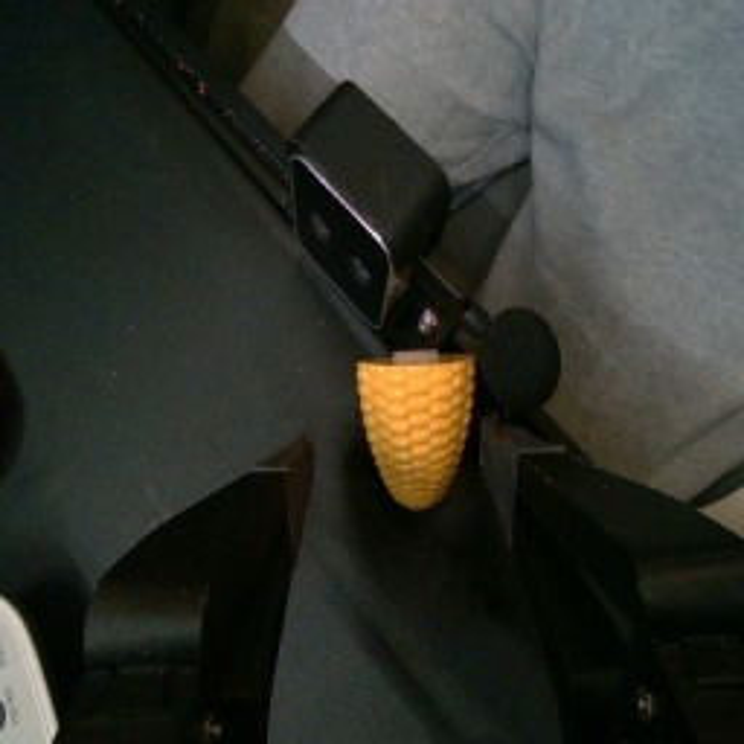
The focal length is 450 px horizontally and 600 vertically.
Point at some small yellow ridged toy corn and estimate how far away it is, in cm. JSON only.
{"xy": [417, 431], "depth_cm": 13.5}
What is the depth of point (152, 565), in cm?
8.0
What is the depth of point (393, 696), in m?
0.161
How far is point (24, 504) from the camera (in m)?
0.181
